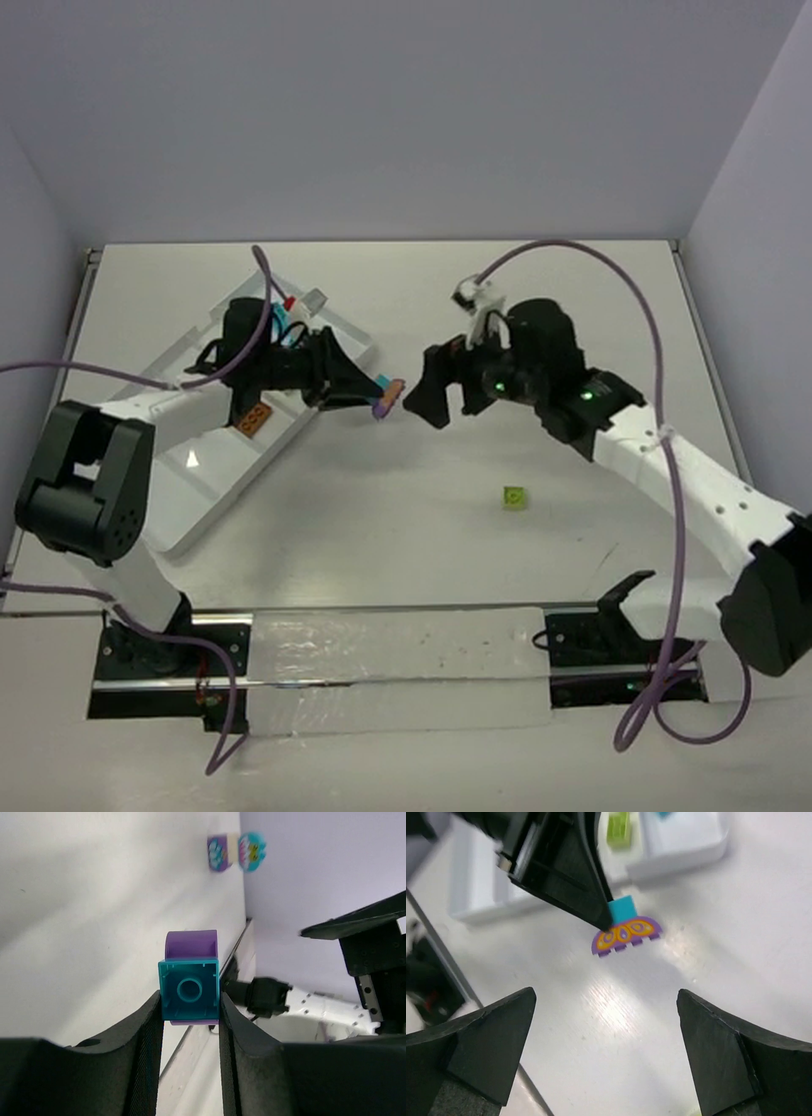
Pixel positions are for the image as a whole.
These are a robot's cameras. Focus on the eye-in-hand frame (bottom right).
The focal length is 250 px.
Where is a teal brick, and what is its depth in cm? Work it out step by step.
Pixel: (624, 910)
Opposite edges: (611, 913), (634, 905)
Size in pixels = √((634 - 611)² + (913 - 905)²) = 24 px
Real size ≈ 2.0 cm
Distance from the camera = focal length · real size / size in pixels = 250 · 2.0 / 24 = 20.8 cm
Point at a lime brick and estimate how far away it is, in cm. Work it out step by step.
Pixel: (619, 829)
Opposite edges: (607, 831), (631, 831)
Size in pixels = 631 - 607 = 24 px
Real size ≈ 3.6 cm
Distance from the camera = focal length · real size / size in pixels = 250 · 3.6 / 24 = 37.5 cm
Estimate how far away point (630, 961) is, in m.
0.354
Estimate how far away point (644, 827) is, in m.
0.376
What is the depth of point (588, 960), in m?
0.377
